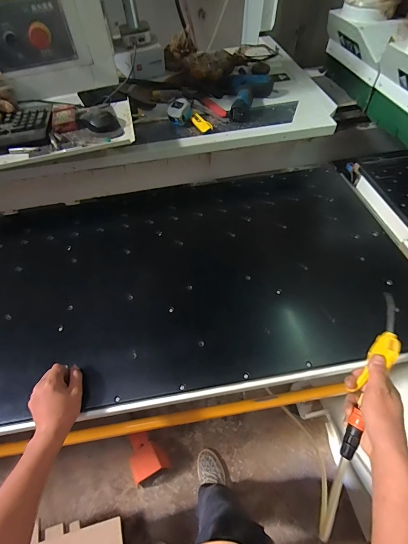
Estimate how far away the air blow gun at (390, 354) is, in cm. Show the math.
Opposite edges: (393, 298), (342, 458)
Actual size ≈ 27.6 cm
Apparent size = √((393 - 342)² + (458 - 298)²) = 168 px
Focal length ≈ 290 px
Depth = focal length × actual size / apparent size = 290 × 27.6 / 168 = 47.6 cm
